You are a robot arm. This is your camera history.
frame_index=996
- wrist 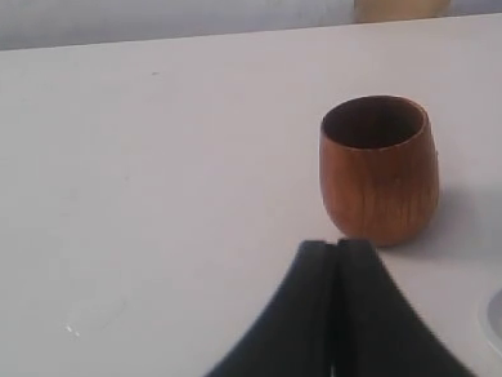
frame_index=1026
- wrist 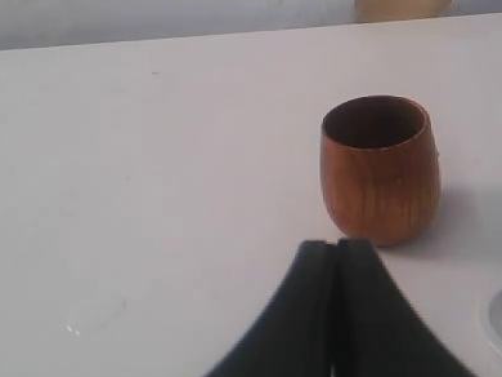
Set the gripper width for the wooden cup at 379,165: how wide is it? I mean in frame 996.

72 millimetres.

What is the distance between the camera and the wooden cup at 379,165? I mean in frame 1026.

360 millimetres.

